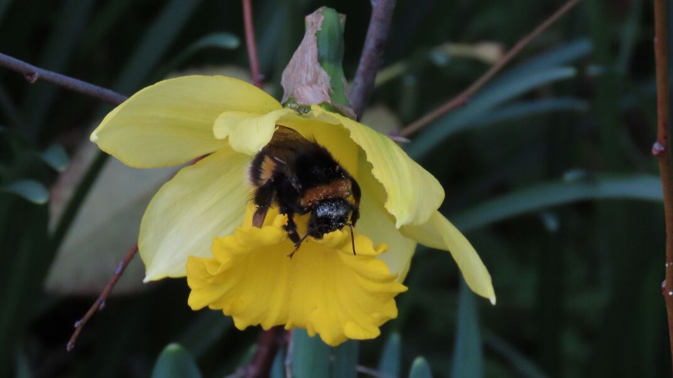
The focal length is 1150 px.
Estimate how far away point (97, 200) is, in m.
0.28
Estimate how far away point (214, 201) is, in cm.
20.4
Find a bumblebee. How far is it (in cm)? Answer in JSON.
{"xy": [303, 186], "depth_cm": 19.5}
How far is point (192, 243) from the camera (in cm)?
20.2
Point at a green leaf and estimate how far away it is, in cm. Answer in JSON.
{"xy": [572, 195], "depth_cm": 27.4}
